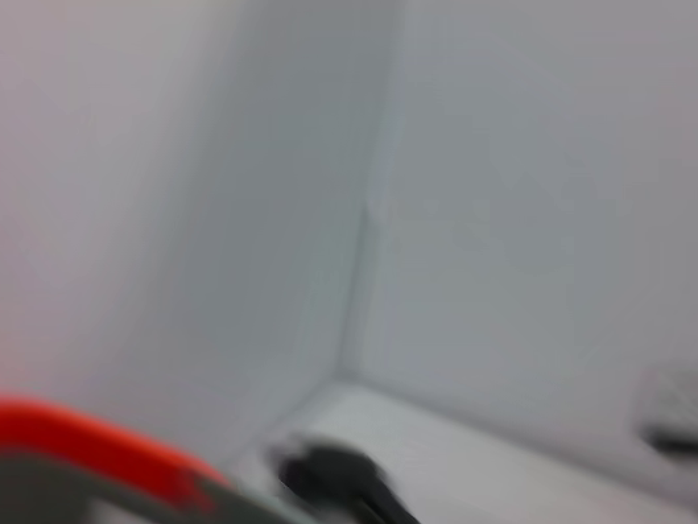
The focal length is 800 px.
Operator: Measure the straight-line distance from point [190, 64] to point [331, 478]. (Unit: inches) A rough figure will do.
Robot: Straight line: 11in.
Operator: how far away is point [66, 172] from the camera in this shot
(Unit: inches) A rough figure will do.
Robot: Its depth is about 17in.
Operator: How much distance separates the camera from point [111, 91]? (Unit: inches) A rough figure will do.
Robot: About 18in.
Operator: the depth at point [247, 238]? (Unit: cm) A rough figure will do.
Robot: It's 65cm away.
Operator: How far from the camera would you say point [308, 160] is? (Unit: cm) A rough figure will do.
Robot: Close to 72cm.
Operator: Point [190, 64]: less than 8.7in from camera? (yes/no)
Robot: No.
